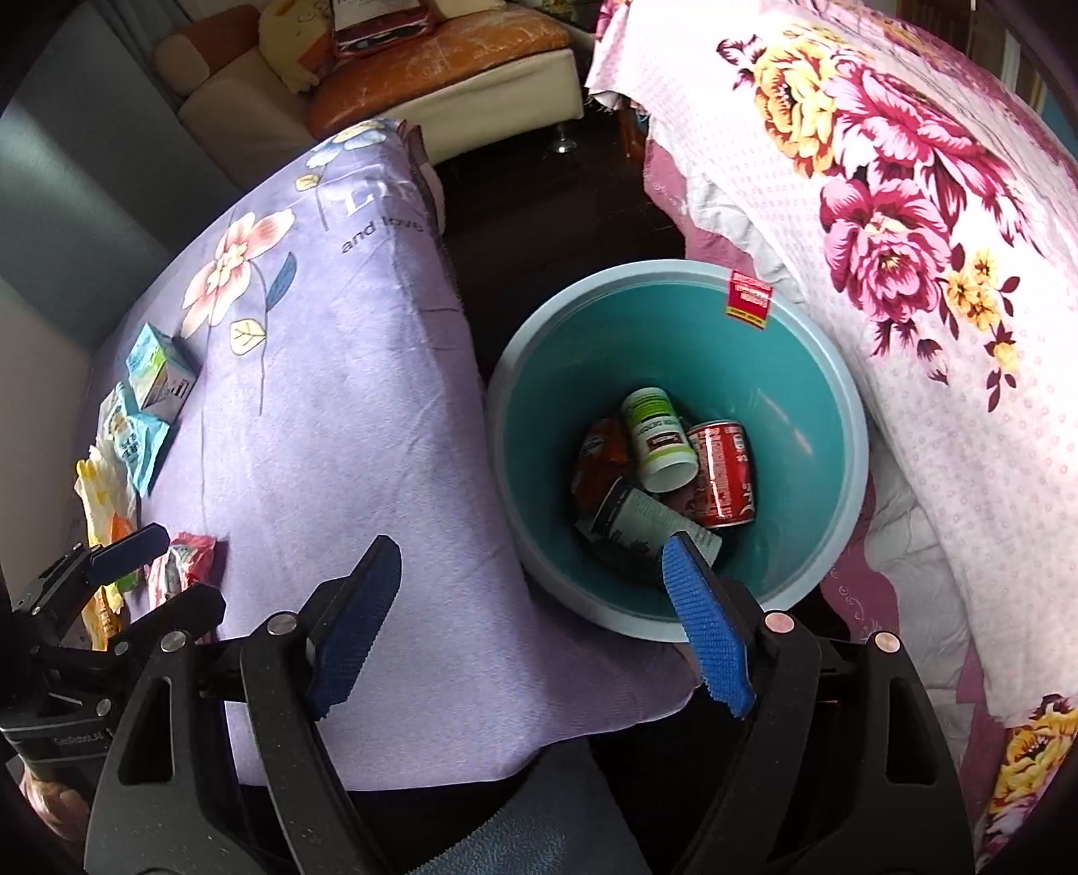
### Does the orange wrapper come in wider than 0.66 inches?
yes

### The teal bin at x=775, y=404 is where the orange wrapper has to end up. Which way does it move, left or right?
right

